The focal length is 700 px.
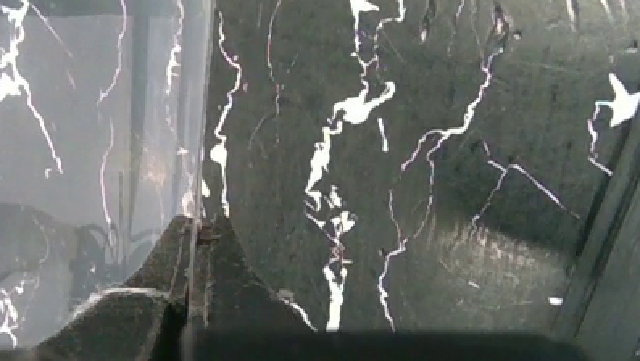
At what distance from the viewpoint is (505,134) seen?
0.221 metres

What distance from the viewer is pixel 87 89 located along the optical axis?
0.278 m

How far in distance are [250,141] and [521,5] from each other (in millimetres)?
101

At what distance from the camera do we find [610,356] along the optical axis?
0.222 m

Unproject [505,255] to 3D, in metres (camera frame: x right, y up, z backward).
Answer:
(0.057, -0.023, -0.228)

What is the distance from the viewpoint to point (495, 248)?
0.751 feet

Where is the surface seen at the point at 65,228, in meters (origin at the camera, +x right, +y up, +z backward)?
(-0.112, -0.021, -0.296)

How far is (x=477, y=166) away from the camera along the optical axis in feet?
0.741

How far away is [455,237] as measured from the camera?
0.233 meters

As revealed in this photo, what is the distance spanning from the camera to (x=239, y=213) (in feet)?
0.859

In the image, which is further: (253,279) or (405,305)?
(405,305)

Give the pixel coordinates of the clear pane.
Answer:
(36, 45)

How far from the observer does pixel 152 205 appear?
0.276 meters

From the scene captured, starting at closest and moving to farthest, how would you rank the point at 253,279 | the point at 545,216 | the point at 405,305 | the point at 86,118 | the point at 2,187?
the point at 253,279
the point at 545,216
the point at 405,305
the point at 86,118
the point at 2,187

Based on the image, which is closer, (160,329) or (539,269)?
(160,329)

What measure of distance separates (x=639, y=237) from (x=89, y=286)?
8.29 inches

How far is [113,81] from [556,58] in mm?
163
